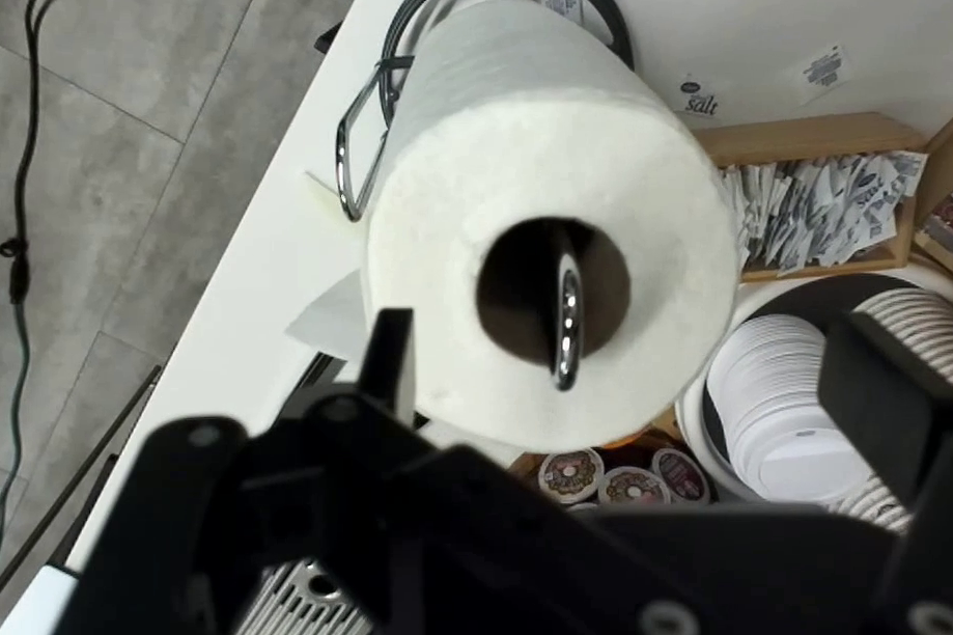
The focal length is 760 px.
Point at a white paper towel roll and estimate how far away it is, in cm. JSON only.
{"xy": [535, 135], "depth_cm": 18.7}
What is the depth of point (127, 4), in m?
1.303
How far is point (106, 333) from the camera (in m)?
1.569
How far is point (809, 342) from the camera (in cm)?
51.7
